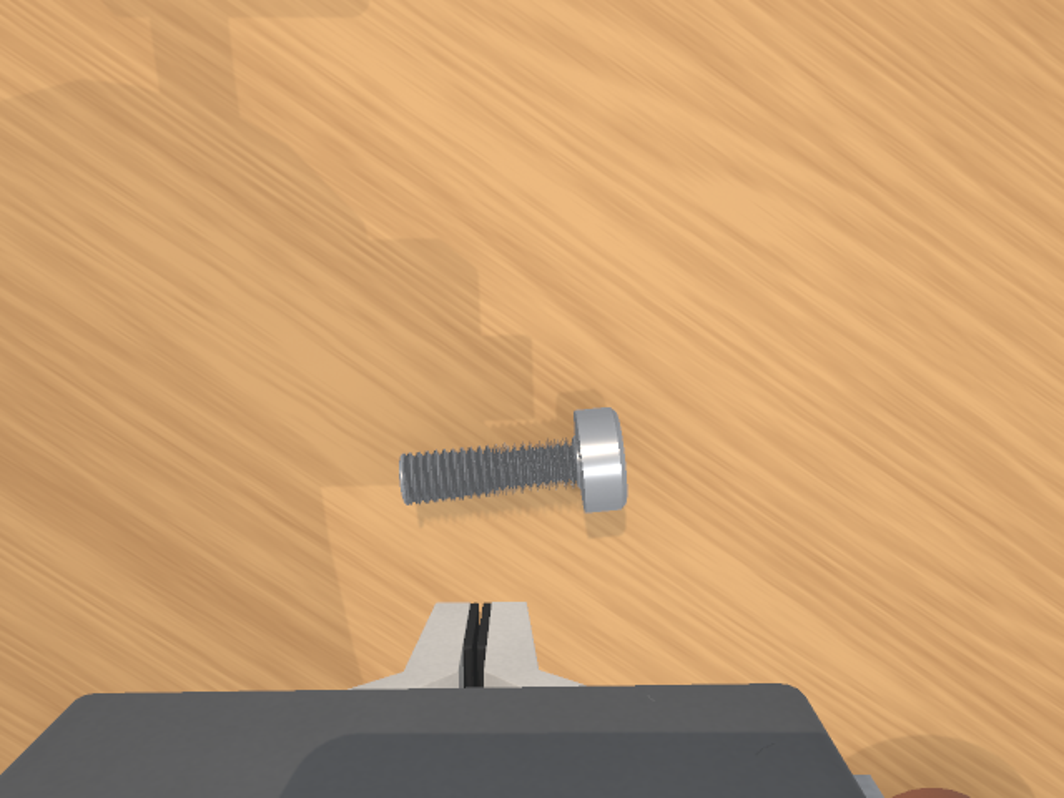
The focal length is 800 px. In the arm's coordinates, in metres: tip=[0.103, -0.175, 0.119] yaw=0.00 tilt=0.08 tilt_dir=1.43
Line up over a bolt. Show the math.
Bolt: pixel (546, 464)
Spot straight below the gripper: (501, 490)
Gap right in the image: about 0.014 m
Gap up in the image: about 0.012 m
Image right, in the arm's axes = (cos(yaw), sin(yaw)) = (cos(0.00), sin(0.00)) = (1.000, 0.000)
Image up, in the arm's axes = (-sin(yaw), cos(yaw)) = (0.000, 1.000)
Move = gap right * image right + gap up * image up = 0.014 * (1.000, 0.000) + 0.012 * (0.000, 1.000) = (0.014, 0.012) m
New position = tip + move = (0.103, -0.175) + (0.014, 0.012) = (0.117, -0.163) m
Distance to move = sqrt(0.014^2 + 0.012^2) = 0.018 m
Already lined up (within 0.02 m)? 0.018 < 0.02, so yes
